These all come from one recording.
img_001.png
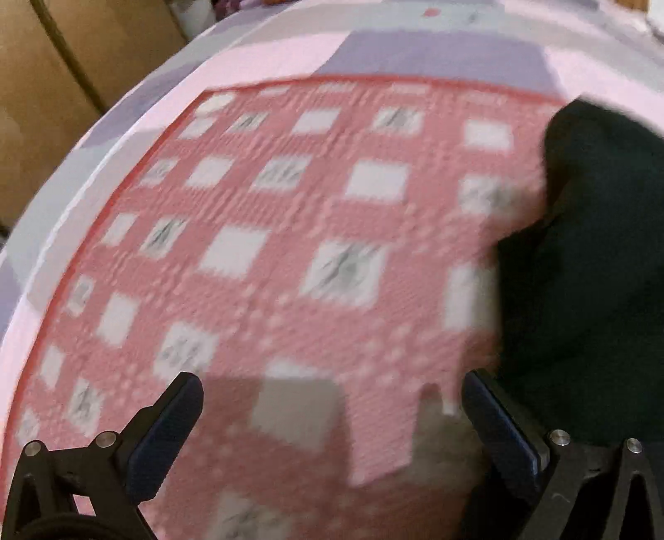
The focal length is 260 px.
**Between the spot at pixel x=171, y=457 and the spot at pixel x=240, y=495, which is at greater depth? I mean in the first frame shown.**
spot at pixel x=240, y=495

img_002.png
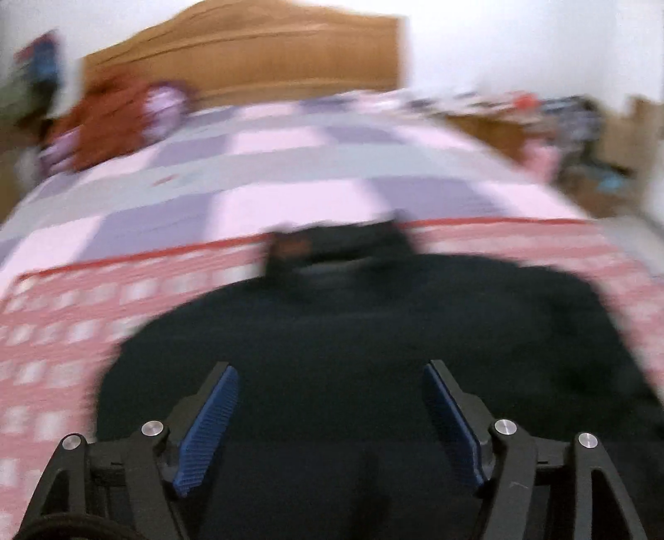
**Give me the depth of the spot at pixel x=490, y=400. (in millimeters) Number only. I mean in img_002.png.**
156

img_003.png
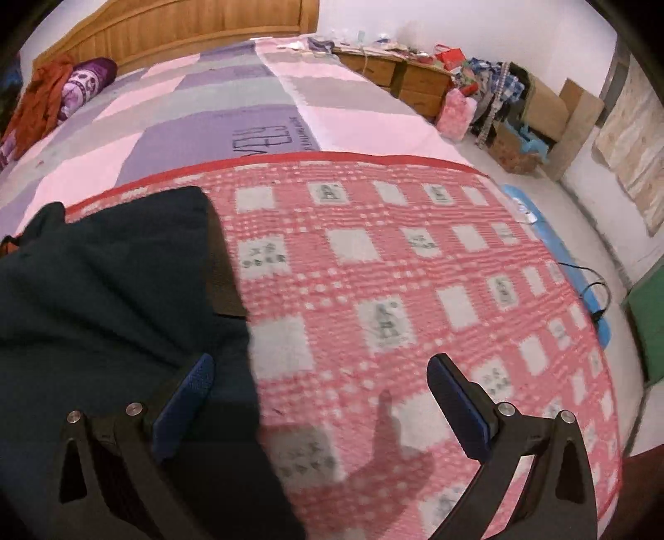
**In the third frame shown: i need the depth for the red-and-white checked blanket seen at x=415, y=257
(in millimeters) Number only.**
244

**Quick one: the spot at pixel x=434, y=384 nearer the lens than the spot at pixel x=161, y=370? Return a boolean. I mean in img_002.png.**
true

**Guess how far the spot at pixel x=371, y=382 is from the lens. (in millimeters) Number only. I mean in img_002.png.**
175

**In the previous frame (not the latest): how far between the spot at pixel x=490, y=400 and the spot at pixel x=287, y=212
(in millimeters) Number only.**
347

